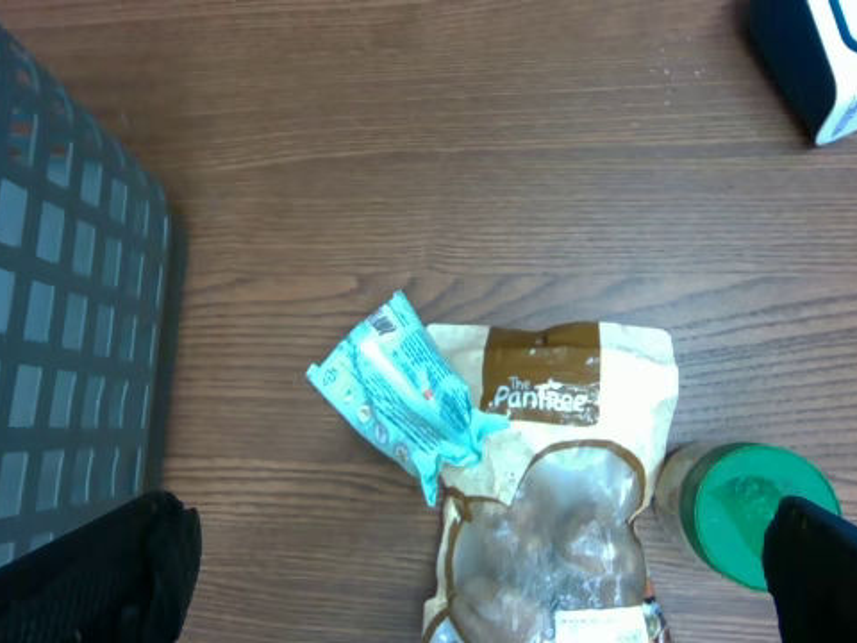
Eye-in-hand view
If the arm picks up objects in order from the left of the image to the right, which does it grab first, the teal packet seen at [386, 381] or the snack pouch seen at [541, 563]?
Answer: the teal packet
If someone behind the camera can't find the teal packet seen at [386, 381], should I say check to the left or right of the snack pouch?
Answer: left
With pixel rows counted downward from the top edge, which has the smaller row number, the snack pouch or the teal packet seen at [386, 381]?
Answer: the teal packet
